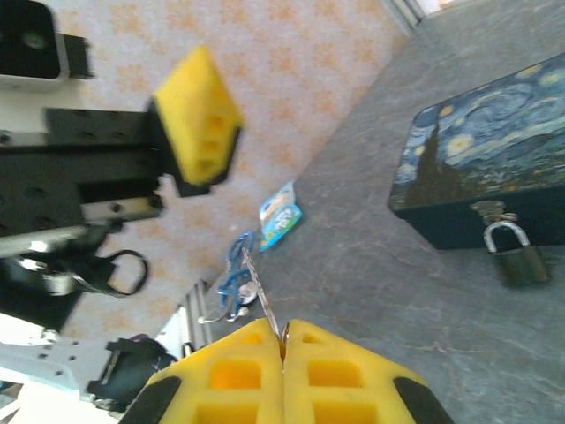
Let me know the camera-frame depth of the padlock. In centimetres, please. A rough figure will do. 25 centimetres
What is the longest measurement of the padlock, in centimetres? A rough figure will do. 5 centimetres
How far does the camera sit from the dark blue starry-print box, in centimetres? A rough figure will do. 27 centimetres
